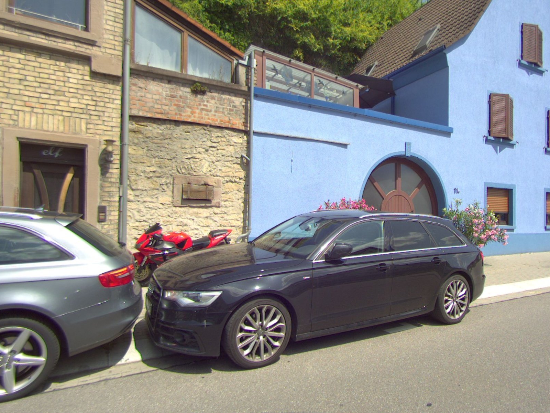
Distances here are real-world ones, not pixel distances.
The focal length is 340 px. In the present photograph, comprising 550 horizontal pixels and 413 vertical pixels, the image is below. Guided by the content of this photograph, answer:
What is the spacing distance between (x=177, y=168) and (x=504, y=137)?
11452 millimetres

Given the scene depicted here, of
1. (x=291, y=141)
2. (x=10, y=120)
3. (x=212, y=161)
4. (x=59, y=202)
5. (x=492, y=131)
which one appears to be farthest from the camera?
(x=492, y=131)

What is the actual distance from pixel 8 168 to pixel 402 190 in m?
9.21

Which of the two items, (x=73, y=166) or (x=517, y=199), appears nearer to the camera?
(x=73, y=166)

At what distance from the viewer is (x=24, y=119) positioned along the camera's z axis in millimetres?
5515

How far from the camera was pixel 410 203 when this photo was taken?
1156 cm

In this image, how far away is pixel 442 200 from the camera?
10.3m

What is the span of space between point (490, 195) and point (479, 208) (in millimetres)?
2291

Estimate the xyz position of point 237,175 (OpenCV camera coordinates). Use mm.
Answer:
(-808, -648, 7441)

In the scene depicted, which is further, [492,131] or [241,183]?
[492,131]

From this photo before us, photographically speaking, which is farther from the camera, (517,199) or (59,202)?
(517,199)

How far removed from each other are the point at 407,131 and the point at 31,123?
8.81 meters

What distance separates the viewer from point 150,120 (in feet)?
22.1

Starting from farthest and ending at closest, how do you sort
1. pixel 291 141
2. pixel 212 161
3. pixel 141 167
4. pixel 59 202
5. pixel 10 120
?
pixel 291 141
pixel 212 161
pixel 141 167
pixel 59 202
pixel 10 120

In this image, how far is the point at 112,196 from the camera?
19.7 ft

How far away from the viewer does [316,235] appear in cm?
533

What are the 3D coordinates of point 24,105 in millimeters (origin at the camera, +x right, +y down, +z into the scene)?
(-3869, -1497, 5479)

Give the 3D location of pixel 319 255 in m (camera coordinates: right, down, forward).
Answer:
(0.47, 0.50, 3.59)

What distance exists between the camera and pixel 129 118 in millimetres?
6630

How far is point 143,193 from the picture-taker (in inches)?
264

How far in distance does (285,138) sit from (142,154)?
3.10 meters

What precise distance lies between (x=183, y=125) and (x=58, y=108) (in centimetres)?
210

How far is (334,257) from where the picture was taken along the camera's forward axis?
367 centimetres
